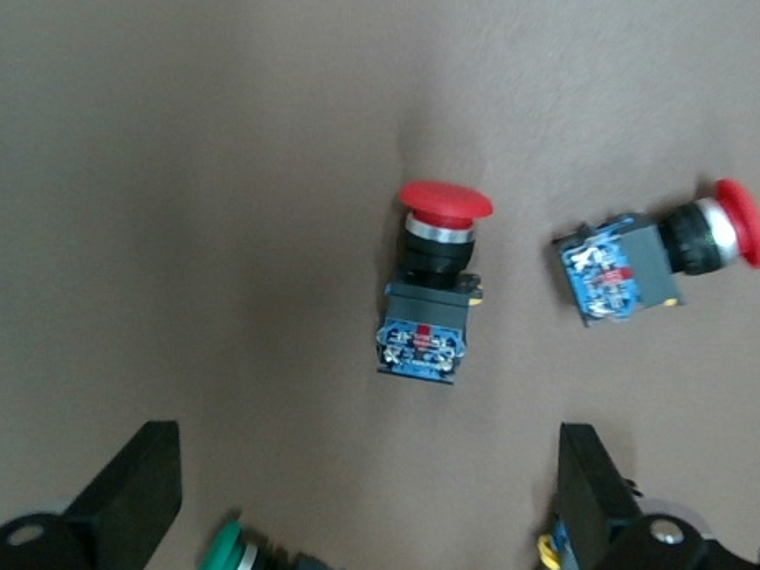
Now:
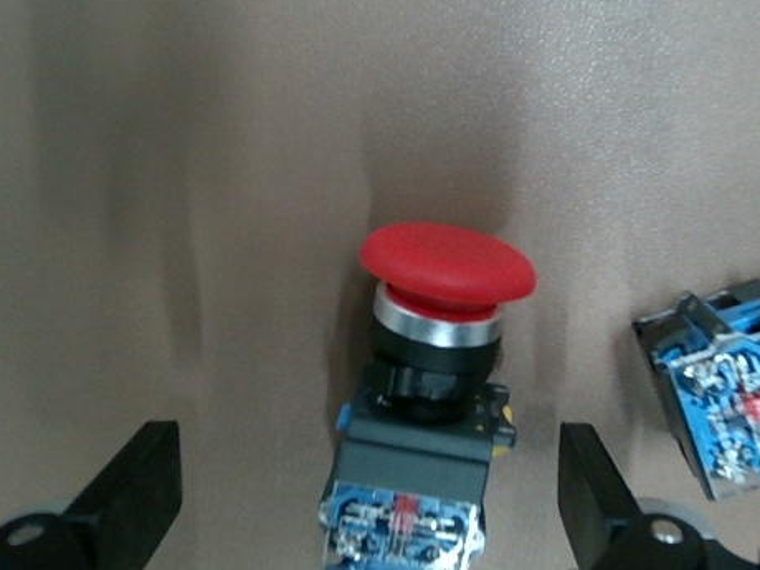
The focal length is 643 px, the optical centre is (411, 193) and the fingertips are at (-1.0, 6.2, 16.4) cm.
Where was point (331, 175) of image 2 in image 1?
[379, 155]
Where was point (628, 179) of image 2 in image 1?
[548, 157]
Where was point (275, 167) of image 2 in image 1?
[346, 151]
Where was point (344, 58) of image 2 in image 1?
[387, 90]
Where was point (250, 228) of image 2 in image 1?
[332, 186]
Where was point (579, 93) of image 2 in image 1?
[520, 108]
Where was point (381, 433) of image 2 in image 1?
[410, 291]
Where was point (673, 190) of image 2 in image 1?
[574, 163]
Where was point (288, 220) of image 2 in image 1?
[354, 181]
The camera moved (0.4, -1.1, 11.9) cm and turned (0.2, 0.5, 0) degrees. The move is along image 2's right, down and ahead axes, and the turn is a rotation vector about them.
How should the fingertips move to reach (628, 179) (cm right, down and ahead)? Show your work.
In image 1: (548, 157)
Lens distortion: small
Corrected for the turn = (548, 157) rotated by (-0.2, -0.5, 0) degrees = (542, 159)
Disparity in x = 542 - 628 = -86 px
Pixels from centre = 542 - 411 = 131 px
Depth = (focal length × move right - pixels from centre × move ahead) / disparity = (643 × 0.4 - 131 × 11.9) / (-86) = (257.2 - 1558.9) / (-86) = -1301.7 / (-86) = 15.1 cm
Right of the camera = (x - centre x) × depth / focal length = (628 - 411) × 15.1 / 643 = 5.1 cm
Down from the camera = (y - centre y) × depth / focal length = (179 - 193) × 15.1 / 643 = -0.3 cm
Offset = (right, down, depth) - fingertips = (5.1, -0.3, 15.1) - (-1.0, 6.2, 16.4) = (6.1, -6.5, -1.3) cm
Is that point where the fingertips would close? no
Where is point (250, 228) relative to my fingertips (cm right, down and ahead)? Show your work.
In image 1: (332, 186)
Lens distortion: small
Corrected for the turn = (332, 186) rotated by (-0.2, -0.5, 0) degrees = (326, 188)
Disparity in x = 326 - 250 = 76 px
Pixels from centre = 326 - 411 = -85 px
Depth = (focal length × move right - pixels from centre × move ahead) / disparity = (643 × 0.4 - (-85) × 11.9) / 76 = (257.2 - (-1011.5)) / 76 = 1268.7 / 76 = 16.7 cm
Right of the camera = (x - centre x) × depth / focal length = (250 - 411) × 16.7 / 643 = -4.2 cm
Down from the camera = (y - centre y) × depth / focal length = (228 - 193) × 16.7 / 643 = 0.9 cm
Offset = (right, down, depth) - fingertips = (-4.2, 0.9, 16.7) - (-1.0, 6.2, 16.4) = (-3.2, -5.3, 0.3) cm
Is that point where the fingertips would close? no
